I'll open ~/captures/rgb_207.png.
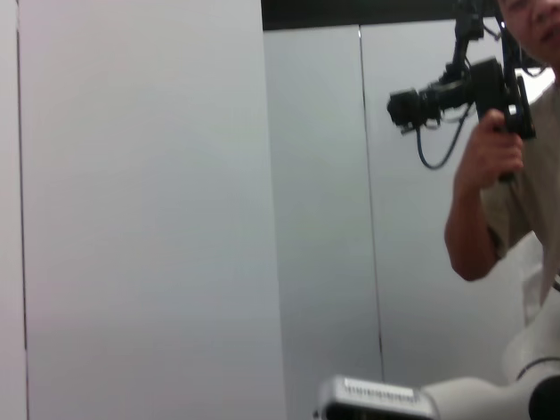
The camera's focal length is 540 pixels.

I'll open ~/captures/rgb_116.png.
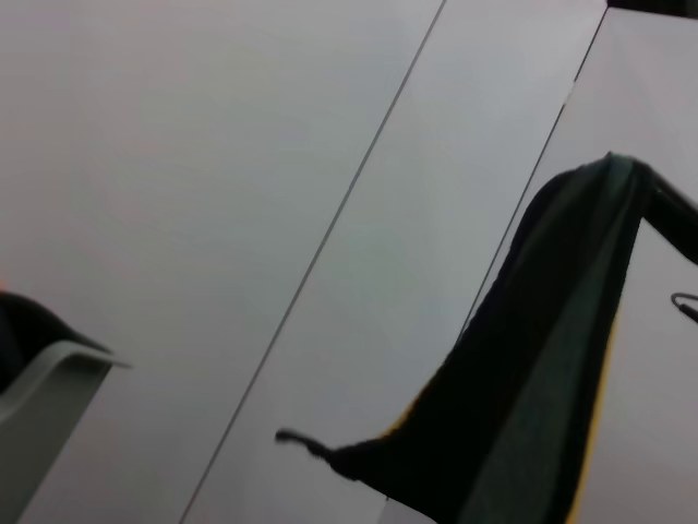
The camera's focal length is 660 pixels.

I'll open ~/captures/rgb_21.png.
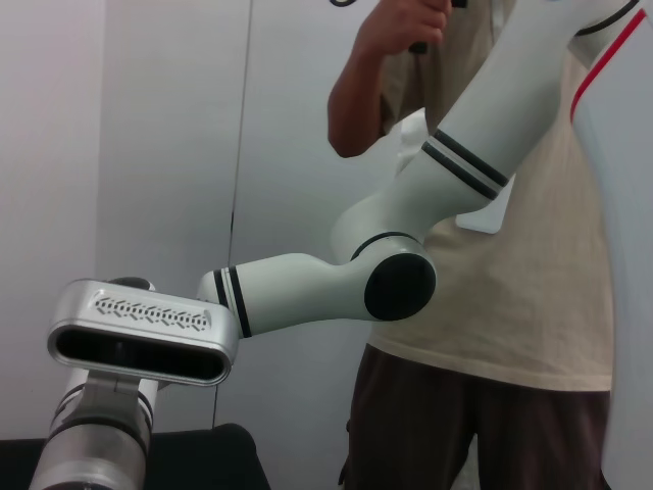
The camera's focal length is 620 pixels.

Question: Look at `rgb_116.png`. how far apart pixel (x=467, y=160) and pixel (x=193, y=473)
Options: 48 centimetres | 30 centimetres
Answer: 48 centimetres

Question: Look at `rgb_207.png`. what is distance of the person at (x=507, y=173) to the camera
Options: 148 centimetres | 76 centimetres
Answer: 76 centimetres

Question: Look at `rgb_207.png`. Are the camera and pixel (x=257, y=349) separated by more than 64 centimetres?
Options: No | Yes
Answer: Yes

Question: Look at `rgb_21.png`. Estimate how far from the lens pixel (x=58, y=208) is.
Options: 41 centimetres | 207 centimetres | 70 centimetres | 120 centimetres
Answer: 70 centimetres

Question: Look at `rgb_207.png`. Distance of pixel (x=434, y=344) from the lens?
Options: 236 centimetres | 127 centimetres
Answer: 127 centimetres

